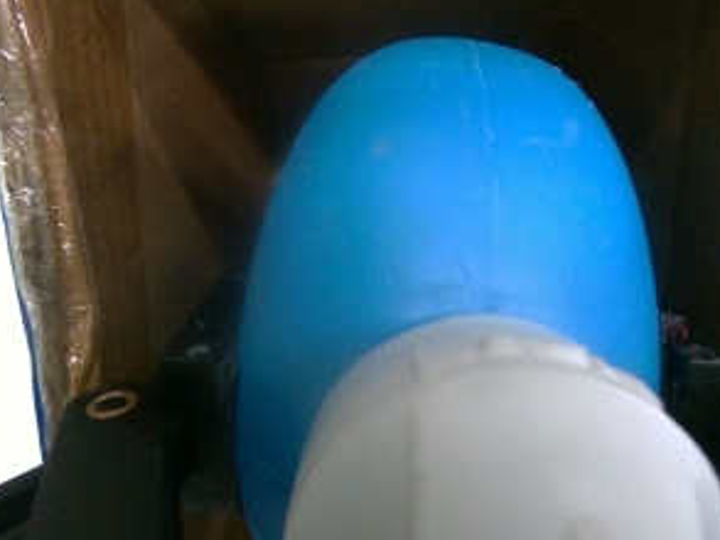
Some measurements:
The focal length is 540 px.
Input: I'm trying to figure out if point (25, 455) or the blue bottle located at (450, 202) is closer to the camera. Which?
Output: The blue bottle located at (450, 202) is closer.
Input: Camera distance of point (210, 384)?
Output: The camera is 7.6 centimetres from point (210, 384).
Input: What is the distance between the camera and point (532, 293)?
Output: Depth: 7.1 centimetres.
